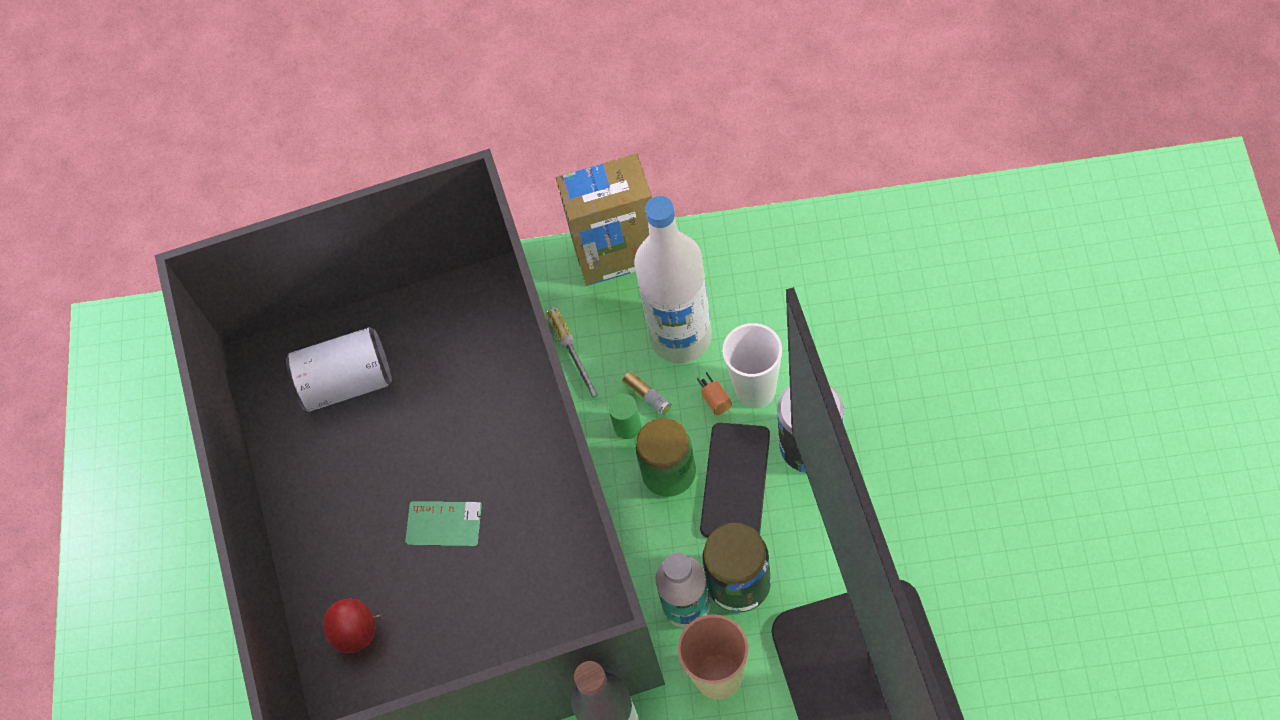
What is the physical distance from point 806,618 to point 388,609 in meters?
0.477

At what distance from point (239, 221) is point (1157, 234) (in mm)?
1629

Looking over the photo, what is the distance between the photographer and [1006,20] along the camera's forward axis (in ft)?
9.940

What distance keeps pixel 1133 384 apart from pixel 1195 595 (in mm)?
260

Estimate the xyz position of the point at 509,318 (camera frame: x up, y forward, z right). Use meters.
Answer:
(0.051, 2.104, -0.161)

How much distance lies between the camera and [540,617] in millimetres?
1931

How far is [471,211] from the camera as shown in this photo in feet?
6.687

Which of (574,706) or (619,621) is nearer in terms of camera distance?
(574,706)

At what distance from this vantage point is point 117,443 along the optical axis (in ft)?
6.836

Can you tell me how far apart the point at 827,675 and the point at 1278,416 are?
1.983ft

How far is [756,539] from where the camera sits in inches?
72.27

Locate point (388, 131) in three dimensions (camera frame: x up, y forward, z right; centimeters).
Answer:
(41.0, 305.3, -45.1)

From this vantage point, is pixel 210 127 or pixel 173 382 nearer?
pixel 173 382

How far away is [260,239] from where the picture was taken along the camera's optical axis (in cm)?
195.5

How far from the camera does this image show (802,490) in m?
1.971

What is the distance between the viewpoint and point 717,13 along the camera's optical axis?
3097mm
